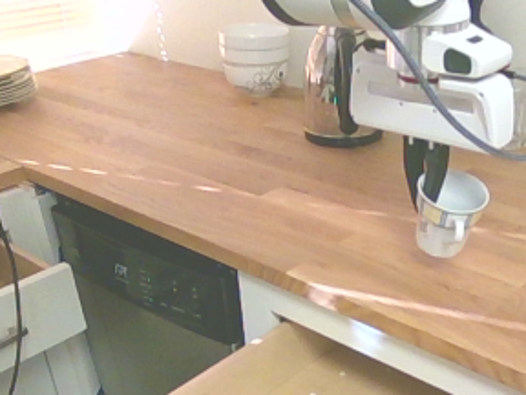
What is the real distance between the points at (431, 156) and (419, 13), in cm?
18.7
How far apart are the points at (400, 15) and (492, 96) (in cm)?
13.0
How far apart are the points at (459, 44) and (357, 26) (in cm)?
10.7
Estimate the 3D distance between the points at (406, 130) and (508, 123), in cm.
11.9
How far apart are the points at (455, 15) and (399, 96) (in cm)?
11.0
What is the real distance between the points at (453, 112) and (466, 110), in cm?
1.6
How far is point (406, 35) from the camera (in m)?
0.711
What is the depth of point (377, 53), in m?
0.795
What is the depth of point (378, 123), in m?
0.819
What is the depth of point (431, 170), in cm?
80.7
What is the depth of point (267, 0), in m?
0.688
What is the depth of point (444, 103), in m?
0.750
